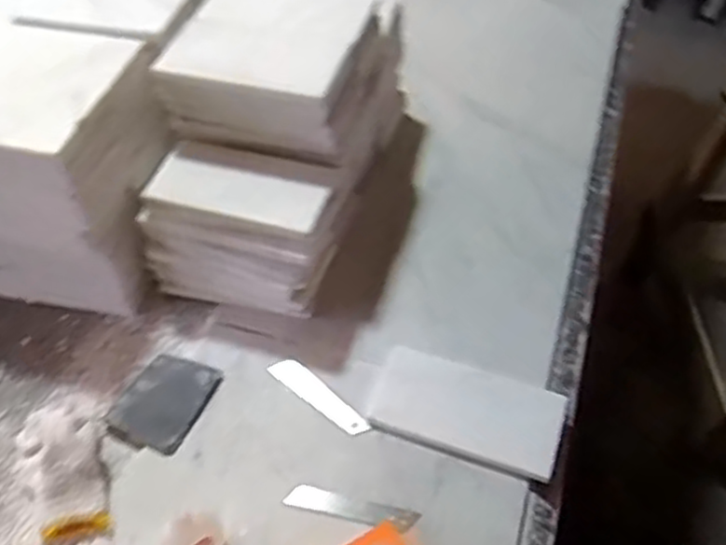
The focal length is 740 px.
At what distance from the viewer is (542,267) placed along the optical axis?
0.720m

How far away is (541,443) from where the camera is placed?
60.5 cm

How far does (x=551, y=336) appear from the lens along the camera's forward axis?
0.680m

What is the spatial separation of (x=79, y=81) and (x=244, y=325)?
257mm

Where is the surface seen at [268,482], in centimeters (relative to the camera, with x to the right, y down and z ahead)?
(-7.6, 16.8, 59.3)

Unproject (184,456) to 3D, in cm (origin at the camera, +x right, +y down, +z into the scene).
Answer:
(-14.7, 15.1, 60.6)

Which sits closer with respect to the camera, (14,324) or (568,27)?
(14,324)

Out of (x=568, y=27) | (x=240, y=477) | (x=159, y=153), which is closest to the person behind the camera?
(x=240, y=477)

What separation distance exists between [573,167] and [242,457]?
468 millimetres

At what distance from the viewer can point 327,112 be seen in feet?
1.963

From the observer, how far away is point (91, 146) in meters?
0.592

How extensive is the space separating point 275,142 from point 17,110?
21.0cm

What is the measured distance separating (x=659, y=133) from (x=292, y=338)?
1189 mm

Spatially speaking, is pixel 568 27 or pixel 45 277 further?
pixel 568 27

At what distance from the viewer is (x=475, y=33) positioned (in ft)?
3.151

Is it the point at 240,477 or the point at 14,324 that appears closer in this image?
the point at 240,477

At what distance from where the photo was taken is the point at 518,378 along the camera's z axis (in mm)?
645

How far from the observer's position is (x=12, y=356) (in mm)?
678

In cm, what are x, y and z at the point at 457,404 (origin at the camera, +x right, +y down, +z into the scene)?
(8.0, 11.2, 63.1)

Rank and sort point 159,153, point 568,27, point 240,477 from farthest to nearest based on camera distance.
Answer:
point 568,27 → point 159,153 → point 240,477

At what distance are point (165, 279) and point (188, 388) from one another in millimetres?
127

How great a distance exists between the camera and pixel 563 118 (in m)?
0.946

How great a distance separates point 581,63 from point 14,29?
0.674 meters
